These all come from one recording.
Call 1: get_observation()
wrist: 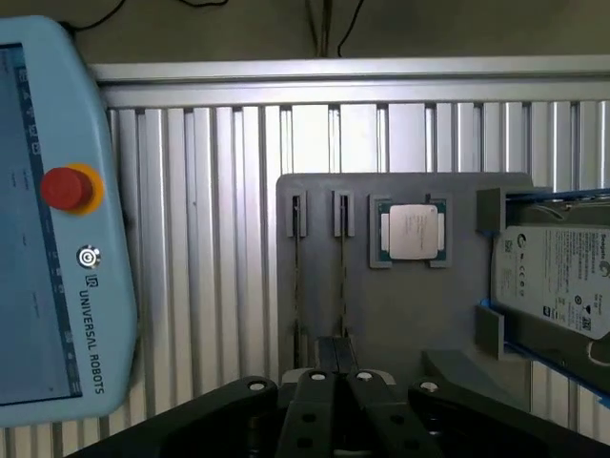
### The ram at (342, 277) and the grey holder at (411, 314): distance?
Roughly 2.5 in.

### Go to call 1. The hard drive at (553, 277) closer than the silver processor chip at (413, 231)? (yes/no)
Yes.

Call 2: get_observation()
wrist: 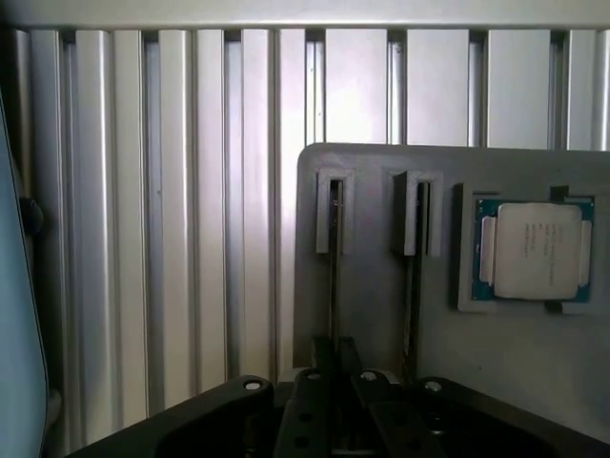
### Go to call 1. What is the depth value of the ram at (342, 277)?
Roughly 11.9 in.

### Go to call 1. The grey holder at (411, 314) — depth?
Roughly 12.0 in.

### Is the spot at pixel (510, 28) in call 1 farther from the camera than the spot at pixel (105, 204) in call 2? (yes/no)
Yes.

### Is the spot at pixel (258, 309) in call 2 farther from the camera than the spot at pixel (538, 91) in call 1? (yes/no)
No.

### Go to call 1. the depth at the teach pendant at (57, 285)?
Roughly 10.9 in.

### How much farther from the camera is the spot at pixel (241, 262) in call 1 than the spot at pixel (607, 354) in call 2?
5.3 in.

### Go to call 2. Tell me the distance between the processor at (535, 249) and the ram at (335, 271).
Roughly 3.5 in.

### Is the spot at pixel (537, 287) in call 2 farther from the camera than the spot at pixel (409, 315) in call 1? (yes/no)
No.

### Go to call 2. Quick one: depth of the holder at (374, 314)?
Roughly 7.0 in.

